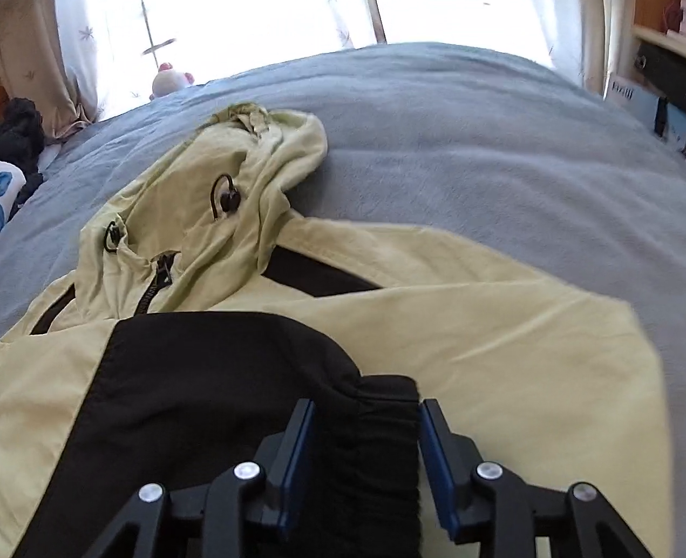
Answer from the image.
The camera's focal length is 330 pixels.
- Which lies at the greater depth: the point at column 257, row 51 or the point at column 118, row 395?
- the point at column 257, row 51
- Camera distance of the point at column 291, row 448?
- 8.4cm
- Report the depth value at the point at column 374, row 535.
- 9.7cm
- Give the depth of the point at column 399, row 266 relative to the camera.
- 19.4cm
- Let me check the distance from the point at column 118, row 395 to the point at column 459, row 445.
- 16.9cm
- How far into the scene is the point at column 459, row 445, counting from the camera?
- 8.2cm
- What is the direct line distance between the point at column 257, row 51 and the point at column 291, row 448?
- 117.0cm
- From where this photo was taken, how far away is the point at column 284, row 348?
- 15.3cm
